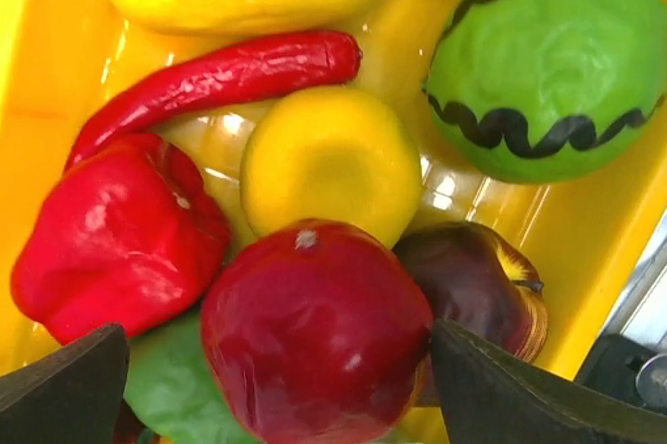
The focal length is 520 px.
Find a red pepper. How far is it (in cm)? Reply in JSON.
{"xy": [127, 244], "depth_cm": 18.4}
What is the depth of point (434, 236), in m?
0.201
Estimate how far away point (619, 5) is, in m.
0.153
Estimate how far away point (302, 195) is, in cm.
19.0
